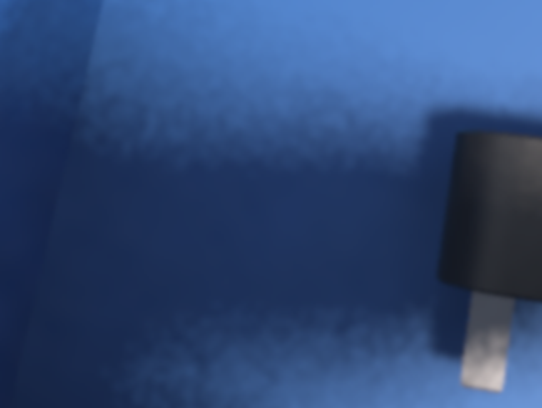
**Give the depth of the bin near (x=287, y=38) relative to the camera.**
17.6 centimetres.

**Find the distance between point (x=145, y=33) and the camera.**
18.0 centimetres.

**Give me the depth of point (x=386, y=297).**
17.3 centimetres.

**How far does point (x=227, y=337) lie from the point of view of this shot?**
17.8 centimetres.

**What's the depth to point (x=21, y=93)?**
15.9 centimetres.

